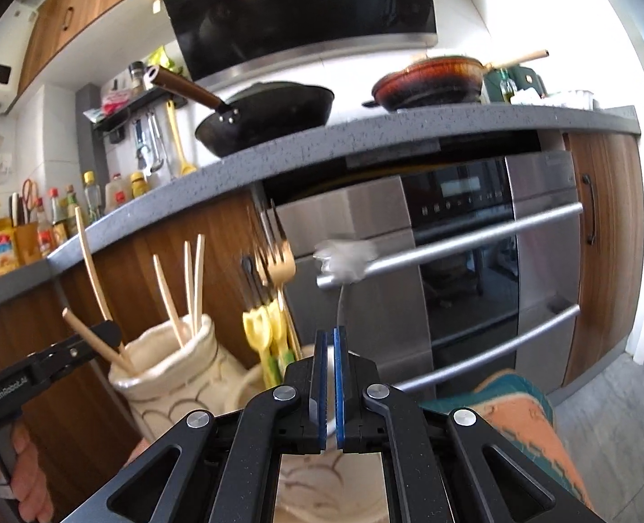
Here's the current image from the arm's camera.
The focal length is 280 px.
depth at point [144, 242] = 37.3cm
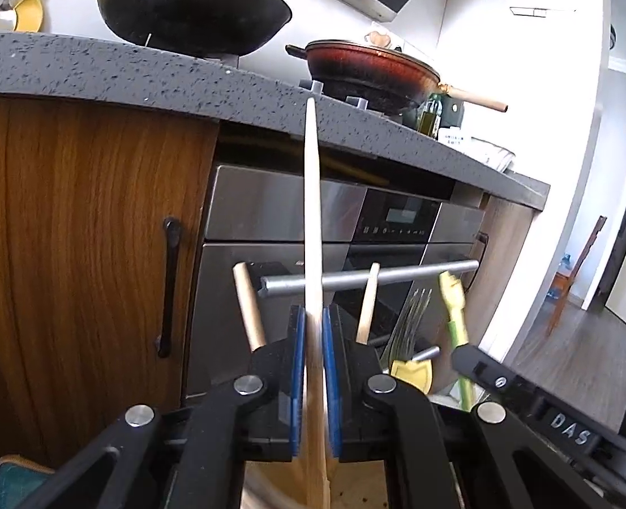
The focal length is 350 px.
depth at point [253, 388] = 8.0cm
